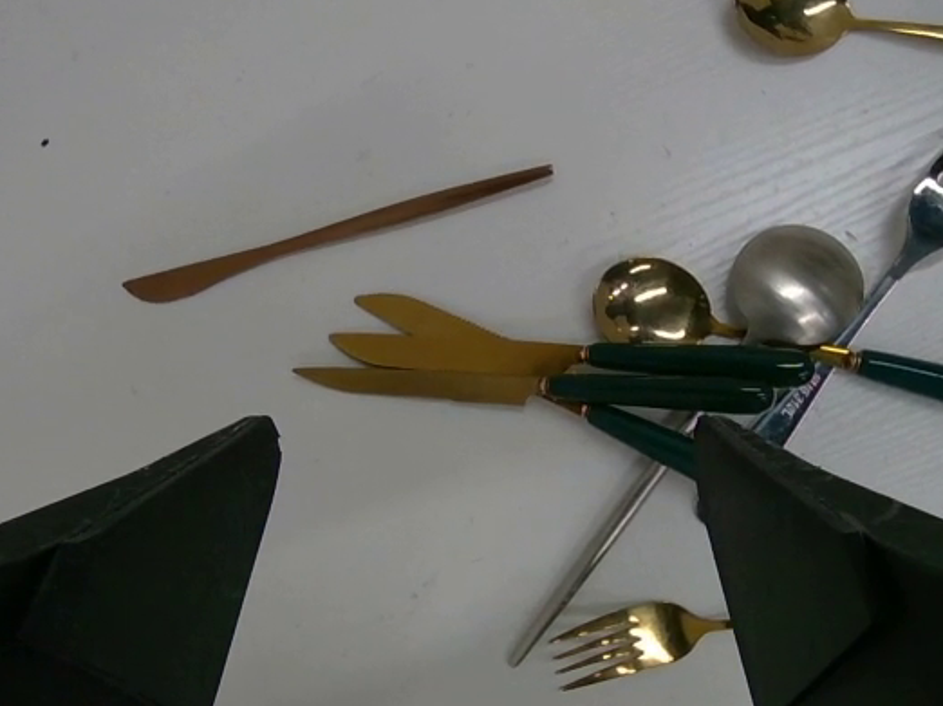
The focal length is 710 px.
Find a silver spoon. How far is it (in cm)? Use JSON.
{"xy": [795, 284], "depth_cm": 26.3}
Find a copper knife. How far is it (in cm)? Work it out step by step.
Location: (342, 233)
Edges: (134, 296), (552, 174)
Size in pixels = sqrt((552 - 134)**2 + (296 - 174)**2) = 435 px
Physical size ~ 20.6 cm
Depth = focal length * physical size / size in pixels = 710 * 20.6 / 435 = 33.6 cm
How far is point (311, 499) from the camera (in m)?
0.308
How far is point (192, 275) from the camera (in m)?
0.330
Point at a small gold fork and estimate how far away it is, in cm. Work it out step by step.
Location: (638, 641)
Edges: (559, 660), (711, 618)
Size in pixels = sqrt((711 - 559)**2 + (660 - 618)**2) = 158 px
Physical size ~ 6.1 cm
Depth = focal length * physical size / size in pixels = 710 * 6.1 / 158 = 27.4 cm
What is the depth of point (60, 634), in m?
0.080
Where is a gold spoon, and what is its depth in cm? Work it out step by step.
Location: (647, 297)
Edges: (668, 262), (668, 342)
Size in pixels = 342 - 262 = 80 px
Physical size ~ 3.1 cm
Depth = focal length * physical size / size in pixels = 710 * 3.1 / 80 = 27.5 cm
